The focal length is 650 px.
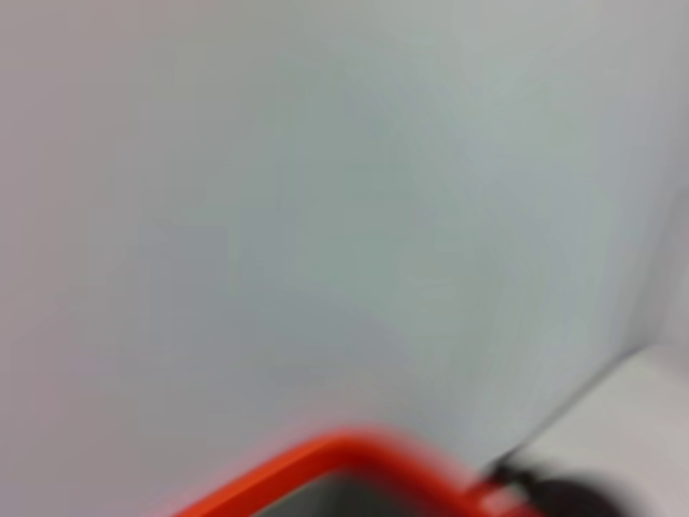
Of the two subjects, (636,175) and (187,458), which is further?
(636,175)

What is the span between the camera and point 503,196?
414 millimetres

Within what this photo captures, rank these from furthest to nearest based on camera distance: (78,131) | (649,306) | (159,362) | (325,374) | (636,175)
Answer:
(649,306) → (636,175) → (325,374) → (159,362) → (78,131)

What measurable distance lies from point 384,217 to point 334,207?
0.038 m

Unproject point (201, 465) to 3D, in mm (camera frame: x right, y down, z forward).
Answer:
(-69, 104, 336)

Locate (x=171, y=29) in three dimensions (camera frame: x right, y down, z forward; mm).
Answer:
(-59, -83, 236)

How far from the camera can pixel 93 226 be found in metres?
0.246

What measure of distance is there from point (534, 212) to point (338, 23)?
0.225 meters

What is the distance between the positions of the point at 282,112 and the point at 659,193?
1.402 feet

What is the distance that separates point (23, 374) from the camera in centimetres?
25.4

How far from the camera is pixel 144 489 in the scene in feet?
1.037

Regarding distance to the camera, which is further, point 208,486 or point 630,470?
point 630,470

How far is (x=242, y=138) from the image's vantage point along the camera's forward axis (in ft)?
0.893

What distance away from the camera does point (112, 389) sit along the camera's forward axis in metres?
0.283

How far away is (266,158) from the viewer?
28.5 cm

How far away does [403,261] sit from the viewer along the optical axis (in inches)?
14.92

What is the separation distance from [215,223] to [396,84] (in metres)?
0.111

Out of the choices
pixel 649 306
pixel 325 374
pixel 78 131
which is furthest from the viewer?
pixel 649 306

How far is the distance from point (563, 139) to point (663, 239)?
0.274 metres

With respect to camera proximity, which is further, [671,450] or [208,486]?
[671,450]

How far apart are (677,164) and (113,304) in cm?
51.0

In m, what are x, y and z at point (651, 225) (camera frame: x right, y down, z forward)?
(0.285, -0.033, 0.601)

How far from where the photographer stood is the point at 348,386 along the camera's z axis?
39.2cm
